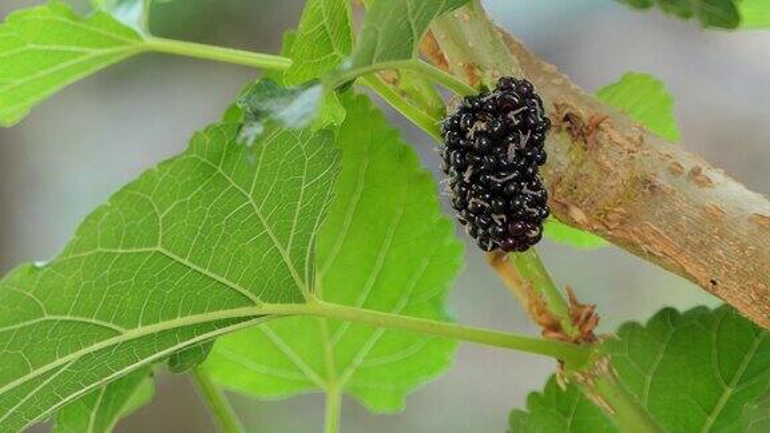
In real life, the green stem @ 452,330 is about 4 cm long.
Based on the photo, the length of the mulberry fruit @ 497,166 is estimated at 2 cm.
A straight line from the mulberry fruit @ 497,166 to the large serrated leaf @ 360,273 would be 6 cm long.
